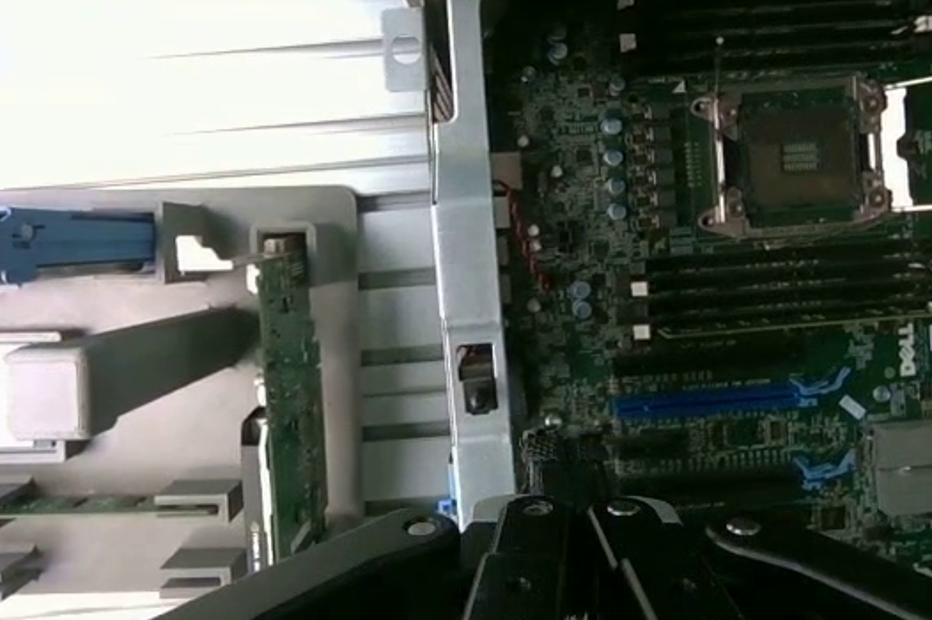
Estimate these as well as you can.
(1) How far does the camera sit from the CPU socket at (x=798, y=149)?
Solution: The range from the camera to the CPU socket at (x=798, y=149) is 34.2 centimetres.
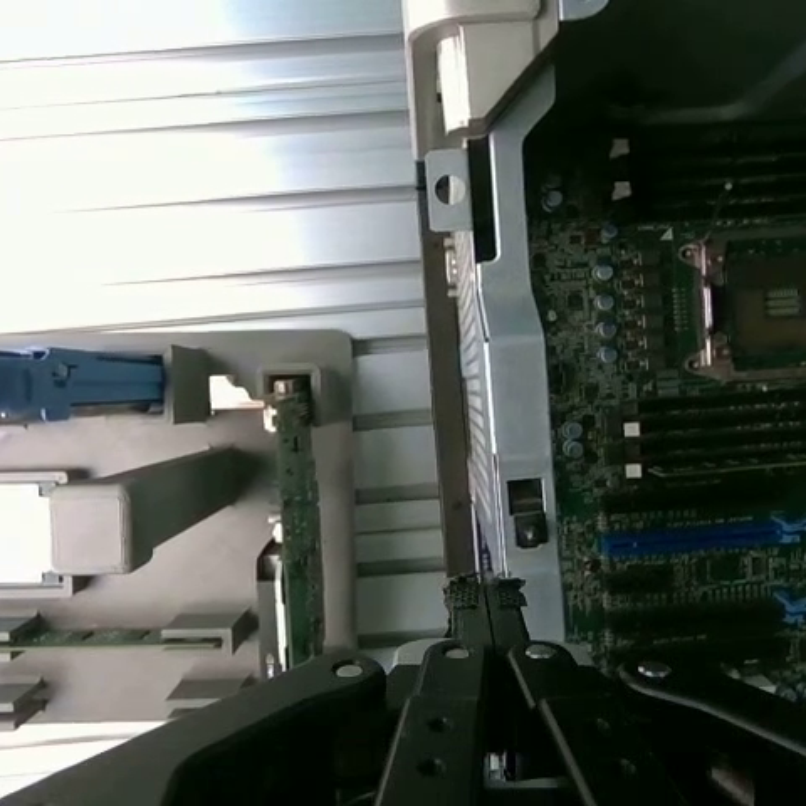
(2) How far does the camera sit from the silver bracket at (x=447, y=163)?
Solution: The range from the camera to the silver bracket at (x=447, y=163) is 19.8 centimetres.
